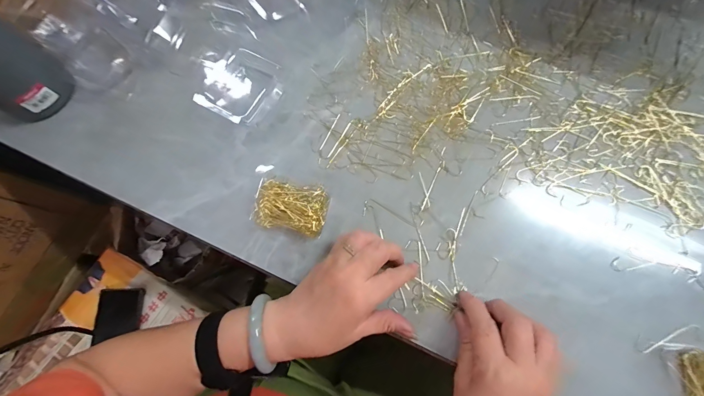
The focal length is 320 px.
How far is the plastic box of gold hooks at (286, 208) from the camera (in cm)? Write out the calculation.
Edge pixels: (255, 199), (327, 215)
Physical size ≈ 7.6 cm
Apparent size = √((327 − 255)² + (215 − 199)²) = 74 px
Depth = focal length × physical size / apparent size = 320 × 7.6 / 74 = 32.9 cm
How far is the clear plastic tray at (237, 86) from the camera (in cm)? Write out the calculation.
Edge pixels: (193, 94), (282, 94)
Physical size ≈ 10.6 cm
Apparent size = 282 − 193 = 89 px
Depth = focal length × physical size / apparent size = 320 × 10.6 / 89 = 38.1 cm
